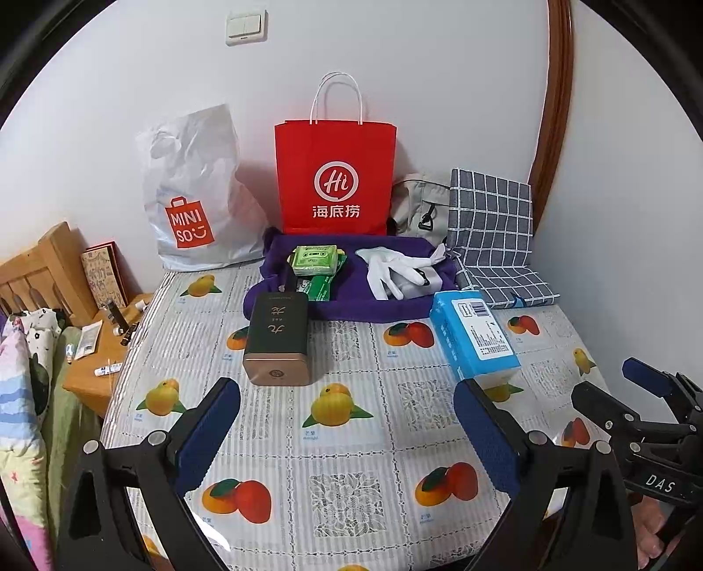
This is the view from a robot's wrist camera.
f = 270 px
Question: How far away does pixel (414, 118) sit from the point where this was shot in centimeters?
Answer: 51.0

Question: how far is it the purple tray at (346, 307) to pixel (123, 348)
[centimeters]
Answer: 63.3

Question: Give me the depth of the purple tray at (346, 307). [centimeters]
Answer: 42.3

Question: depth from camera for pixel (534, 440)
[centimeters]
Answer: 6.1

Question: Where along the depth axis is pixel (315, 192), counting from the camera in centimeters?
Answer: 50.1

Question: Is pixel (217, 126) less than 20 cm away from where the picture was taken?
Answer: no

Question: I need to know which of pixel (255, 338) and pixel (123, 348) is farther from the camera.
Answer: pixel (123, 348)

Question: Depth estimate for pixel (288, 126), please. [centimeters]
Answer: 40.4

